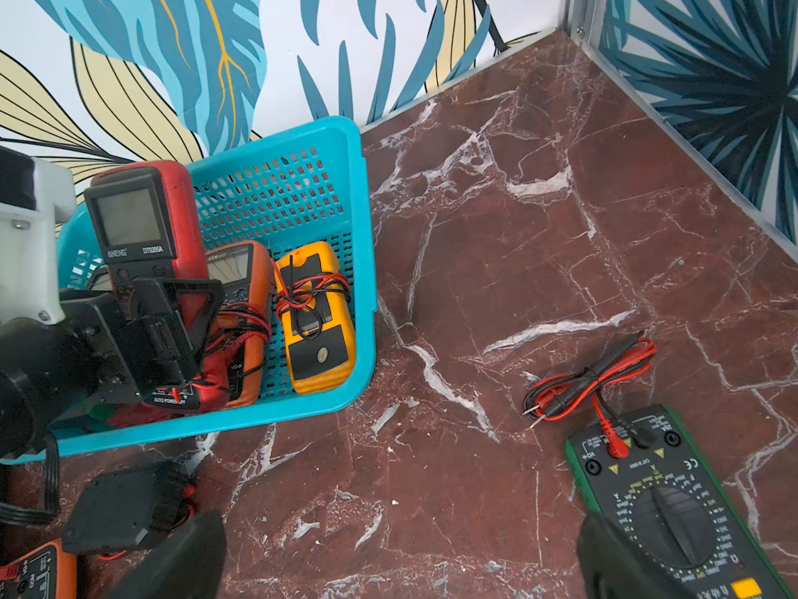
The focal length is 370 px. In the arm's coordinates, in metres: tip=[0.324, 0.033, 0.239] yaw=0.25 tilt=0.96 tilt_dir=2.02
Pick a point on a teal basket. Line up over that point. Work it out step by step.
Teal basket: pixel (287, 187)
Going straight down, the gripper lands at: (474, 523)
Offset right in the picture ≈ -0.164 m
Offset up in the picture ≈ 0.302 m
Picture right, in the arm's axes = (cos(yaw), sin(yaw)) = (cos(0.25), sin(0.25)) = (0.969, 0.247)
Picture up, in the arm's axes = (-sin(yaw), cos(yaw)) = (-0.247, 0.969)
Move = offset right × picture right + offset up × picture up = -0.164 × (0.969, 0.247) + 0.302 × (-0.247, 0.969) = (-0.234, 0.252) m
New position = tip + move = (0.324, 0.033) + (-0.234, 0.252) = (0.090, 0.285) m
Length of the move = √((-0.234)² + 0.252²) = 0.344 m
Lined up before the move (within 0.02 m)? 0.344 ≥ 0.02, so no
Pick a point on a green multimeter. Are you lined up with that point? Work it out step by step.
Green multimeter: pixel (672, 519)
Going straight down, the gripper lands at: (474, 523)
Offset right in the picture ≈ 0.128 m
Offset up in the picture ≈ 0.003 m
Picture right, in the arm's axes = (cos(yaw), sin(yaw)) = (cos(0.25), sin(0.25)) = (0.969, 0.247)
Picture up, in the arm's axes = (-sin(yaw), cos(yaw)) = (-0.247, 0.969)
Move = offset right × picture right + offset up × picture up = 0.128 × (0.969, 0.247) + 0.003 × (-0.247, 0.969) = (0.123, 0.035) m
New position = tip + move = (0.324, 0.033) + (0.123, 0.035) = (0.447, 0.068) m
Length of the move = √(0.123² + 0.035²) = 0.128 m
Lined up (within 0.02 m)? 0.128 ≥ 0.02, so no
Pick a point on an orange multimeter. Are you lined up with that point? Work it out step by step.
Orange multimeter: pixel (243, 284)
Going straight down, the gripper lands at: (474, 523)
Offset right in the picture ≈ -0.213 m
Offset up in the picture ≈ 0.206 m
Picture right, in the arm's axes = (cos(yaw), sin(yaw)) = (cos(0.25), sin(0.25)) = (0.969, 0.247)
Picture up, in the arm's axes = (-sin(yaw), cos(yaw)) = (-0.247, 0.969)
Move = offset right × picture right + offset up × picture up = -0.213 × (0.969, 0.247) + 0.206 × (-0.247, 0.969) = (-0.257, 0.147) m
New position = tip + move = (0.324, 0.033) + (-0.257, 0.147) = (0.067, 0.180) m
Length of the move = √((-0.257)² + 0.147²) = 0.296 m
Lined up (within 0.02 m)? 0.296 ≥ 0.02, so no
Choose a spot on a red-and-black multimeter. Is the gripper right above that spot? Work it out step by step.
Red-and-black multimeter: pixel (134, 220)
Going straight down, the gripper lands at: (474, 523)
Offset right in the picture ≈ -0.218 m
Offset up in the picture ≈ 0.188 m
Picture right, in the arm's axes = (cos(yaw), sin(yaw)) = (cos(0.25), sin(0.25)) = (0.969, 0.247)
Picture up, in the arm's axes = (-sin(yaw), cos(yaw)) = (-0.247, 0.969)
Move = offset right × picture right + offset up × picture up = -0.218 × (0.969, 0.247) + 0.188 × (-0.247, 0.969) = (-0.258, 0.128) m
New position = tip + move = (0.324, 0.033) + (-0.258, 0.128) = (0.066, 0.161) m
Length of the move = √((-0.258)² + 0.128²) = 0.288 m
Lined up (within 0.02 m)? 0.288 ≥ 0.02, so no
